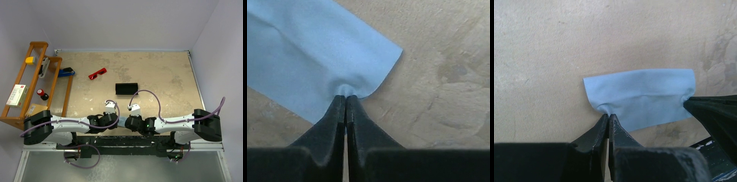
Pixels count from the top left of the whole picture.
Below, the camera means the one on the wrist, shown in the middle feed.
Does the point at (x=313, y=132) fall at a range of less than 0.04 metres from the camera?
no
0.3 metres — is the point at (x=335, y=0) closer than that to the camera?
yes
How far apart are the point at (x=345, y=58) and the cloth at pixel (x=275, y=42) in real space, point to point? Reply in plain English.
That's roughly 0.041 metres.
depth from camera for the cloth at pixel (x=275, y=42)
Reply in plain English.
Around 0.146 metres.
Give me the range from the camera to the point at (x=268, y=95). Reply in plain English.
Maybe 0.159 metres.
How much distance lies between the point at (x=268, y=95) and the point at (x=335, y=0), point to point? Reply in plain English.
I get 0.069 metres.
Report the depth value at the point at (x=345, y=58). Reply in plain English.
Roughly 0.146 metres from the viewpoint.
